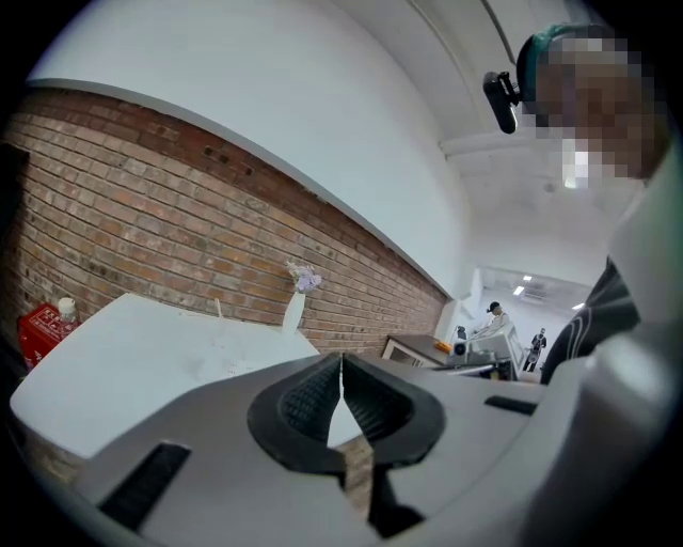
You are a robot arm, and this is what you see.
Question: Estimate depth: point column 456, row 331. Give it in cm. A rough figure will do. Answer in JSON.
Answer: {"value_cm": 342}

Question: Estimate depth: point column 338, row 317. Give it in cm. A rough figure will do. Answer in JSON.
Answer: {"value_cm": 102}

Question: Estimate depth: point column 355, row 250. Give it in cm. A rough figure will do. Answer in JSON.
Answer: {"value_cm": 101}

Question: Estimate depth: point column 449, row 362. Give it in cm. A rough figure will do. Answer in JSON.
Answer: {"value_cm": 20}

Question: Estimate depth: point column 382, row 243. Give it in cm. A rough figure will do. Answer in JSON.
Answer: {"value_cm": 116}

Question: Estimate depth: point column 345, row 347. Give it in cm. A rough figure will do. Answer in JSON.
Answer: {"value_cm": 110}

